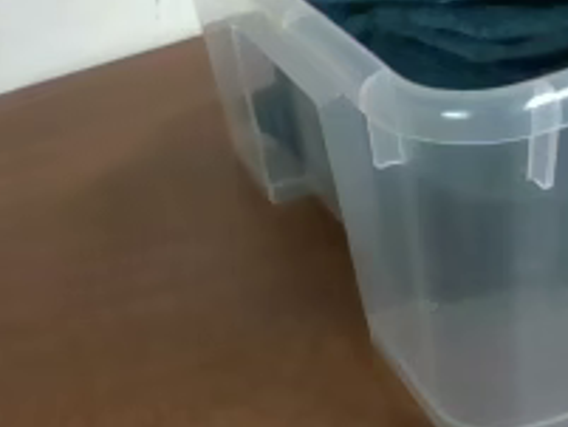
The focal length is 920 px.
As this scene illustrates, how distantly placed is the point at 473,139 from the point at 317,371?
0.487 ft

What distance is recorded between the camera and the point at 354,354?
1.173ft

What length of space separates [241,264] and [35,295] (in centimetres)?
9.4

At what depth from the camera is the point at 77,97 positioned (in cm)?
57.6

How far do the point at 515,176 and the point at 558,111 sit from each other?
0.064 ft

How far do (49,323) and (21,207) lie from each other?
0.103 metres

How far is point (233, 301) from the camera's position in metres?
0.391

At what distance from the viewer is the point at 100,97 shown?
57.1cm

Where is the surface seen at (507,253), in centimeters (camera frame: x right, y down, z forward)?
(5.6, 1.0, 26.1)

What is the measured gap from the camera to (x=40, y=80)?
607 millimetres

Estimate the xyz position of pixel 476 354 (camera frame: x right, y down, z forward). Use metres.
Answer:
(0.054, 0.042, 0.293)

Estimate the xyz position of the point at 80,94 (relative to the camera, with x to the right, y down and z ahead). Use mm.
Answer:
(-131, -77, 580)

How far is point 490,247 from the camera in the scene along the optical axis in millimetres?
262

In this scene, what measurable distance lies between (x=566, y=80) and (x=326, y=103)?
0.225 feet

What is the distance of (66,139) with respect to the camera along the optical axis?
1.735 feet

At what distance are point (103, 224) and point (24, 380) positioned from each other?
0.355ft

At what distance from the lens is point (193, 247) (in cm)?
42.4

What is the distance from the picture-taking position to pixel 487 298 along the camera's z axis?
276 millimetres
